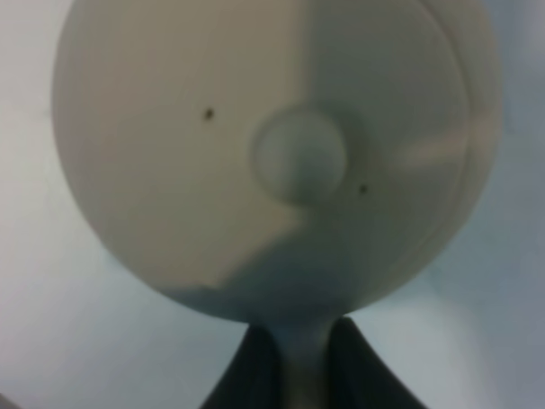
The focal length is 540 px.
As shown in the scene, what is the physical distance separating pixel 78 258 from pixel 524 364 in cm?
15.9

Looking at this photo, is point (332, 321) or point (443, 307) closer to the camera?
point (332, 321)

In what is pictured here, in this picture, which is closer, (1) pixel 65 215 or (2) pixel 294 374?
(2) pixel 294 374

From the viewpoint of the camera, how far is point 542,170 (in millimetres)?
177

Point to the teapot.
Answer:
(273, 151)

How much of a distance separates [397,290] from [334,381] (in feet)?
0.292

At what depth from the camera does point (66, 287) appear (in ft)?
0.579

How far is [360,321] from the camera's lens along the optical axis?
7.34 inches

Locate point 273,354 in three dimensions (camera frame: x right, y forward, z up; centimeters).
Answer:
(0.0, 10.1, -2.8)

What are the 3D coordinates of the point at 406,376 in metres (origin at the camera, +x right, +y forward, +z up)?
(0.047, 0.192, -0.061)

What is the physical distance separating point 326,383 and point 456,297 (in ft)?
0.308

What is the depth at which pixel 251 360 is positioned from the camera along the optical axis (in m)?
0.097

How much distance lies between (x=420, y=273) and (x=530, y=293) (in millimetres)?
41

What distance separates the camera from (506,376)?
0.196 m

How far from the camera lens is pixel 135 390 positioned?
188mm

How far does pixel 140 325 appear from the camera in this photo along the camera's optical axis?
0.598 ft

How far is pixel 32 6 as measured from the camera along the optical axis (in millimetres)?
154
